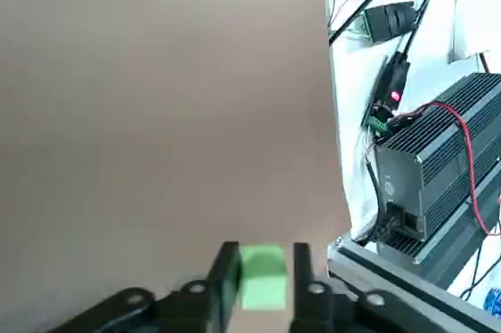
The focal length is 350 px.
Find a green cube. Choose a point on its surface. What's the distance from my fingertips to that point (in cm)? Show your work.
Where the fingertips would meet: pixel (268, 261), depth: about 15.6 cm
Green cube: pixel (263, 281), depth: about 13.6 cm
Ahead = object depth - fingertip depth = 13.6 - 15.6 = -2.0 cm
Right of the fingertips: about -0.1 cm
Down from the fingertips: about 0.2 cm
Straight-line distance = sqrt(ahead^2 + right^2 + down^2) = sqrt((-2.0)^2 + (-0.1)^2 + 0.2^2) = 2.0 cm
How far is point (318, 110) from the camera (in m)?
0.319
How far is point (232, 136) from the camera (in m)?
0.263
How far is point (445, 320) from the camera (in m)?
0.257
